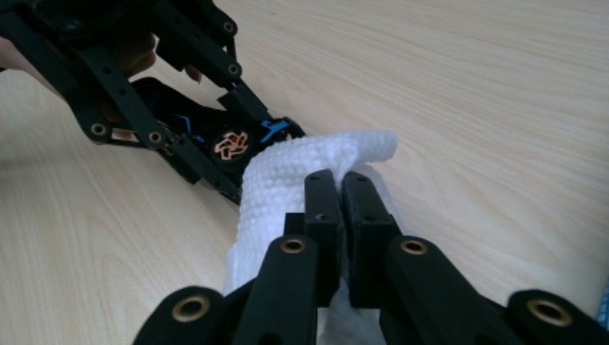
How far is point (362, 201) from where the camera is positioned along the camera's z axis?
3.17 inches

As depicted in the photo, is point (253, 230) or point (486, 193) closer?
point (253, 230)

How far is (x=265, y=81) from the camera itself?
29.1cm

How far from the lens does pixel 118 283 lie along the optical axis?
18.1 centimetres

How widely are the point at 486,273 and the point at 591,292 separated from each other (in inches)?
1.60

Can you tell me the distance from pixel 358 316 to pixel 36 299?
204 millimetres

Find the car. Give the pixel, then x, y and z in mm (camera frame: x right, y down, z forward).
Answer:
(236, 144), at (-34, -14, 155)

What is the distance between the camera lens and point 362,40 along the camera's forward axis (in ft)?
1.004

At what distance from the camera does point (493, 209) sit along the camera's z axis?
0.170m

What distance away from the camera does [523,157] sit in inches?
7.36

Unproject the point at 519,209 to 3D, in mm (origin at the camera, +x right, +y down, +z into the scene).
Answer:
(116, 20, 167)

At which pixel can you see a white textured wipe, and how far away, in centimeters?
[287, 178], 9.9 centimeters

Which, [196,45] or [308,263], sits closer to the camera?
[308,263]

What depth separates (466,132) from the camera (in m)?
0.208

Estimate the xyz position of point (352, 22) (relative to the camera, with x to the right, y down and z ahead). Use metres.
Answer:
(0.052, -0.161, 0.334)

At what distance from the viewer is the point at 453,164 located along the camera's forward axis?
0.193m

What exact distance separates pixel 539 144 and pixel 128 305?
25.9 cm

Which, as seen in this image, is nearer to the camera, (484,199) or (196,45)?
(196,45)

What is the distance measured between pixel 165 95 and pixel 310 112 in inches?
4.53
